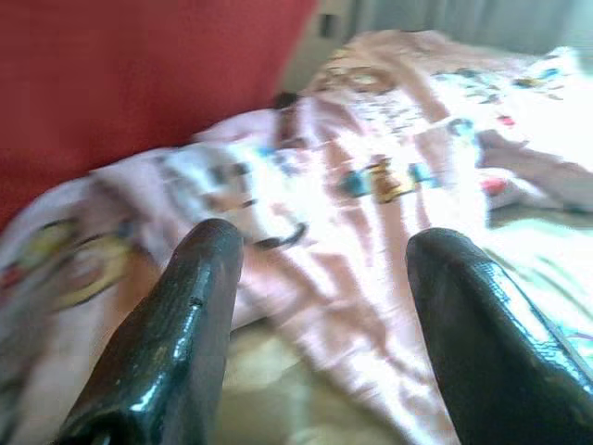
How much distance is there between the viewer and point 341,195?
1.507 ft

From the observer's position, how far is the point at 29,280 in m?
0.342

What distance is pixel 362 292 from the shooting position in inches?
14.50

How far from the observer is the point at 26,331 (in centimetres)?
33.2

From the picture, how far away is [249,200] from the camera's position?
39.5 cm

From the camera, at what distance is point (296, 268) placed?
37.0cm

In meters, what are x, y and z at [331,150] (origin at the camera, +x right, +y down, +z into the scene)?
(0.050, -0.102, 0.527)

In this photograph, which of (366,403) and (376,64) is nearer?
(366,403)

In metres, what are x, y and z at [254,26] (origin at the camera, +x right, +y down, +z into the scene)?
(-0.057, -0.270, 0.508)

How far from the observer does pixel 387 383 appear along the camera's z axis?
0.319 metres

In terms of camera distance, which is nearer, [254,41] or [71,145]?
[71,145]

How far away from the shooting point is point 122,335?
0.060 metres

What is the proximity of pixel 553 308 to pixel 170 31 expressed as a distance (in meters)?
0.527

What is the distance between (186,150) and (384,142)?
298 mm

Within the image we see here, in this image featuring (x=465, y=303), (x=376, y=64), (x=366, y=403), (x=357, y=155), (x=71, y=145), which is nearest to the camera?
(x=465, y=303)

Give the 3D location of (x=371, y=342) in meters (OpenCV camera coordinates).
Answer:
(0.070, 0.110, 0.343)

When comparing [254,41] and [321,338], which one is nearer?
[321,338]

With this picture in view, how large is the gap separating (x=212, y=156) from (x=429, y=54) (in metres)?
0.957

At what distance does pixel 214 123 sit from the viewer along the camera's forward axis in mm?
597

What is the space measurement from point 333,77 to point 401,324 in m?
0.715

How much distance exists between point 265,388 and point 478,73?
102.7cm

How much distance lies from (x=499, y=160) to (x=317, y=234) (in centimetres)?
35.1

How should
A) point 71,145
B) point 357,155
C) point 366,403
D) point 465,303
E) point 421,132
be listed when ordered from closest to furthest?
point 465,303 → point 366,403 → point 71,145 → point 357,155 → point 421,132
